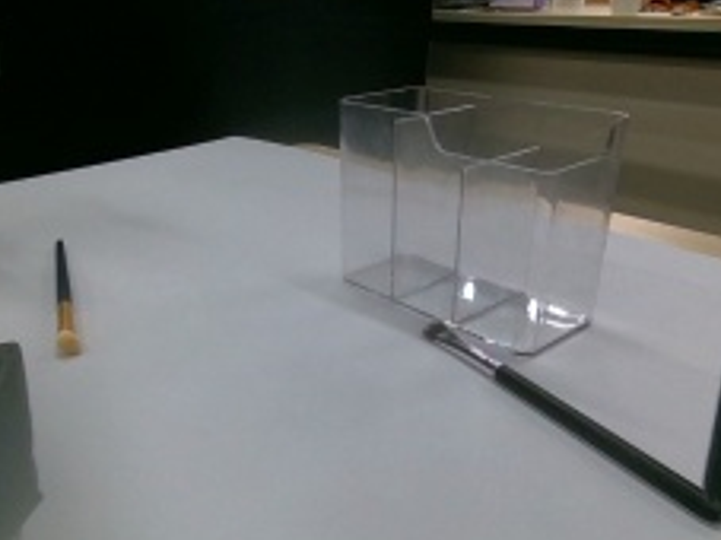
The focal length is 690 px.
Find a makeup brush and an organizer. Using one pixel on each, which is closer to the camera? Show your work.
Makeup brush: at (68, 331), depth: about 32.5 cm
Organizer: at (481, 173), depth: about 29.3 cm
Comparison: 29.3 < 32.5
Answer: organizer
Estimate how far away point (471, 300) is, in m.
0.319
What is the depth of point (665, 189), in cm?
146.3
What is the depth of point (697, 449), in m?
0.244
